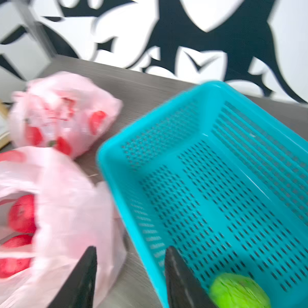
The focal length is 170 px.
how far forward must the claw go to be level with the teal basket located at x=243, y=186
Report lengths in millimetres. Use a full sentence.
Counting only the direction the gripper points, the teal basket located at x=243, y=186 is ahead of the jaw tips by 198 millimetres.
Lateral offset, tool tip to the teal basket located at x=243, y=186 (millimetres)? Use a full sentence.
With respect to the gripper tips, the lateral displacement of the teal basket located at x=243, y=186 is 197 millimetres right.
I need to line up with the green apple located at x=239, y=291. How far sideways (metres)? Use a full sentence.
I need to move sideways to line up with the green apple located at x=239, y=291, and the move is 0.129 metres right.
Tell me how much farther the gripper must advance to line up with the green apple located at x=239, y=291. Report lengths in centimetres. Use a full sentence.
The fingertips would come level with the green apple located at x=239, y=291 after a forward move of 5.9 centimetres.
